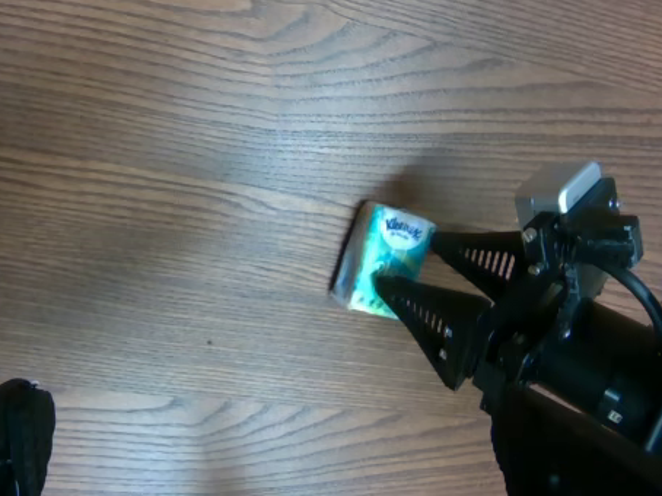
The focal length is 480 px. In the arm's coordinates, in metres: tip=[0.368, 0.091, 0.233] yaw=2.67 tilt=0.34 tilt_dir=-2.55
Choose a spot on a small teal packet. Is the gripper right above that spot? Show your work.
Small teal packet: at (391, 234)
Where the gripper would land: (208, 226)
Error right in the image ≈ 0.123 m
Error up in the image ≈ -0.003 m
Image right, in the arm's axes = (cos(yaw), sin(yaw)) = (cos(2.67), sin(2.67)) = (-0.891, 0.454)
Image up, in the arm's axes = (-sin(yaw), cos(yaw)) = (-0.454, -0.891)
Move = error right * image right + error up * image up = 0.123 * (-0.891, 0.454) + (-0.003) * (-0.454, -0.891) = (-0.108, 0.059) m
New position = tip + move = (0.368, 0.091) + (-0.108, 0.059) = (0.260, 0.150) m
Distance to move = sqrt((-0.108)^2 + 0.059^2) = 0.123 m
Lined up (within 0.02 m)? 0.123 >= 0.02, so no
